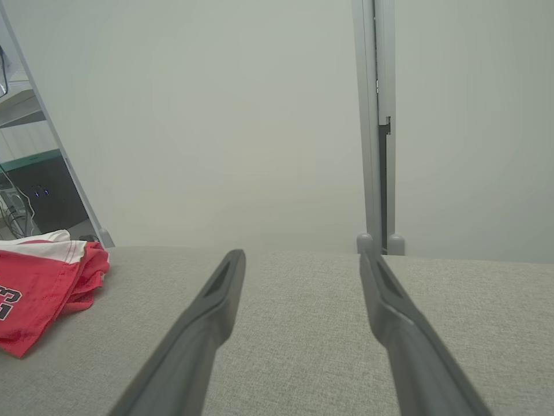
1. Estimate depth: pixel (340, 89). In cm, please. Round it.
about 58 cm
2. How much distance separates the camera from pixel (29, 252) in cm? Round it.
about 36 cm
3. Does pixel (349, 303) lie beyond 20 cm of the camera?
yep
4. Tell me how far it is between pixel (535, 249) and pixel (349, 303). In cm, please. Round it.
about 52 cm
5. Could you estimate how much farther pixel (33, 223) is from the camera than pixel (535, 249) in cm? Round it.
about 113 cm
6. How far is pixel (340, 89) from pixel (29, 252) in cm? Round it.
about 56 cm
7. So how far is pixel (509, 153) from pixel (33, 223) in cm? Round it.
about 214 cm
